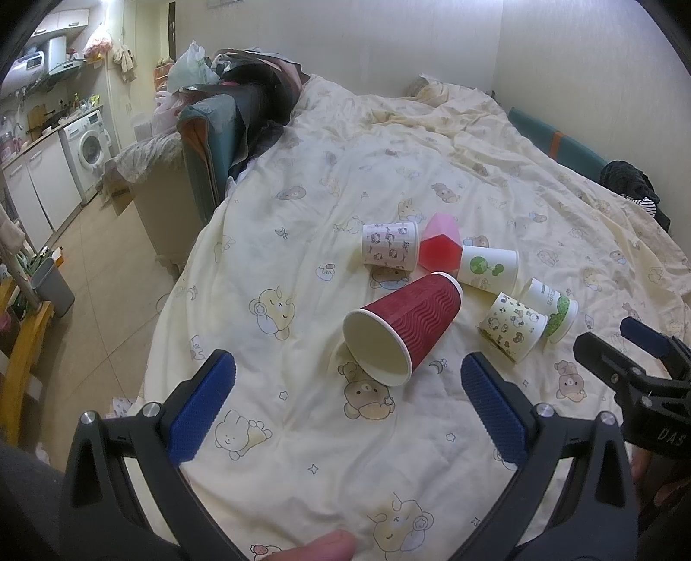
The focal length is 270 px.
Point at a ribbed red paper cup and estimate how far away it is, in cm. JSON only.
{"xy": [408, 328], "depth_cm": 22.4}
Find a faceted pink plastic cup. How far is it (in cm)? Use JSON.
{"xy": [439, 248], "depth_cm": 35.2}
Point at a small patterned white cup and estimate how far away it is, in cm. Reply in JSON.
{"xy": [390, 248], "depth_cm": 33.4}
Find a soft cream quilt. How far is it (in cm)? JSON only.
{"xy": [302, 267], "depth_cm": 34.9}
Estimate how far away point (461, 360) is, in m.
0.274
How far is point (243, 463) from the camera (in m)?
0.168
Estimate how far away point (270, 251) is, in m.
0.335
